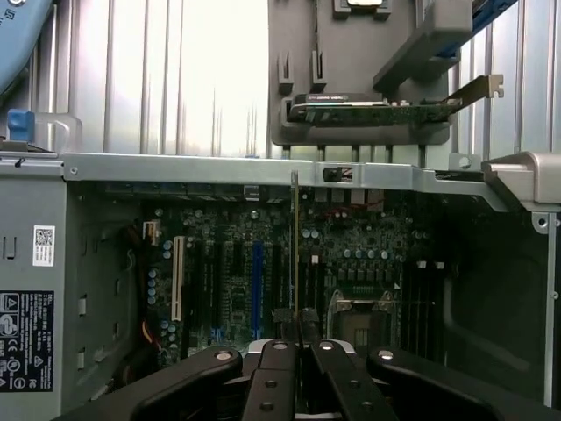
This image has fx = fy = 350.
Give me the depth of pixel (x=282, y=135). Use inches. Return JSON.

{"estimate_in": 15.2}

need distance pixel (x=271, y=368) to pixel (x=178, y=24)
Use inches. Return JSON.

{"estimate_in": 15.9}

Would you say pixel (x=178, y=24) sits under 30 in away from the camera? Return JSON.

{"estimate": true}

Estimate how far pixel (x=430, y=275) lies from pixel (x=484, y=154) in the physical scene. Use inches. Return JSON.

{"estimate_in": 6.4}

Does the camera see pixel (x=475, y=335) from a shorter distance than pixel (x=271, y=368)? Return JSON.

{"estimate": false}

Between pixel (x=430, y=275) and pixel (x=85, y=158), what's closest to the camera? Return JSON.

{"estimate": "pixel (x=85, y=158)"}

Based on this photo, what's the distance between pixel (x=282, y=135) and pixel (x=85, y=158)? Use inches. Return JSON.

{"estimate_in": 8.6}

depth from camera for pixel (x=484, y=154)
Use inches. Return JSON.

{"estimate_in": 16.1}

